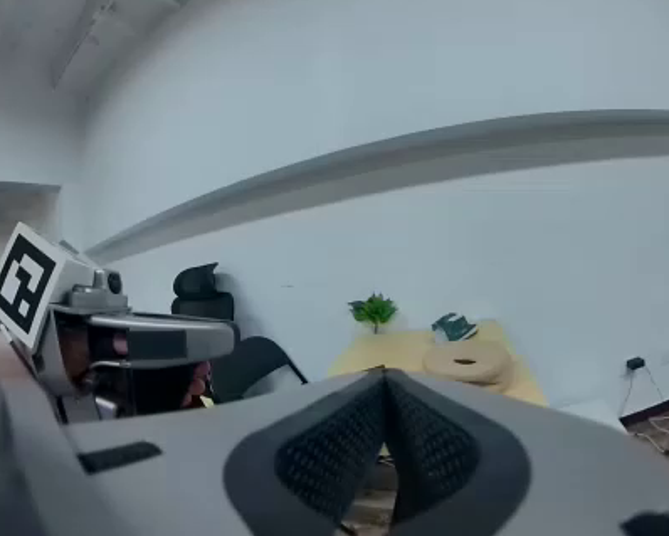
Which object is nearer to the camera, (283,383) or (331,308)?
(331,308)

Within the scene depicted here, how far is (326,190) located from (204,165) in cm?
65.2

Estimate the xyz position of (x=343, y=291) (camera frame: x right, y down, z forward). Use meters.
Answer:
(0.040, 0.107, 1.154)

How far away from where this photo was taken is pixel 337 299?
1.172 m

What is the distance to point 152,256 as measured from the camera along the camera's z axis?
1757 millimetres

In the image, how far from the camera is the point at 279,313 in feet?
4.320

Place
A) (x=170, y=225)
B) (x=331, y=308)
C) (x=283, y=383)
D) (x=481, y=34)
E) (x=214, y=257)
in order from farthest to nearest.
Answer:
(x=170, y=225) → (x=214, y=257) → (x=283, y=383) → (x=331, y=308) → (x=481, y=34)

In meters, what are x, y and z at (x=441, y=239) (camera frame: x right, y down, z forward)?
(0.426, -0.112, 0.948)

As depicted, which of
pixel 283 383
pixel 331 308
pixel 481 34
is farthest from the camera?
pixel 283 383

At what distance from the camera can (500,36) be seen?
0.591m

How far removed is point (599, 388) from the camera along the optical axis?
722 millimetres

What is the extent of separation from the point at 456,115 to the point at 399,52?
0.349 metres

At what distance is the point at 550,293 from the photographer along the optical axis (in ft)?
2.593

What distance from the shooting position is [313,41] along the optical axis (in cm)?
86.8

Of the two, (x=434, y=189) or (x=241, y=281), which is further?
(x=241, y=281)

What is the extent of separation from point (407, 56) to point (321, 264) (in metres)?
0.950

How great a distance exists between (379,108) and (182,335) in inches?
37.12

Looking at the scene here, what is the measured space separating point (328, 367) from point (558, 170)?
1372 millimetres

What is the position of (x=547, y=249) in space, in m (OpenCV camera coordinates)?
(0.827, -0.060, 0.776)

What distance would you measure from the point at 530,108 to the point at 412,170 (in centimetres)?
51.1

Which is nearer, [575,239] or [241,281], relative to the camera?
[575,239]

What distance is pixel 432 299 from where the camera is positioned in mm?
995

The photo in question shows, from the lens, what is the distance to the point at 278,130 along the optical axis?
3.247 ft
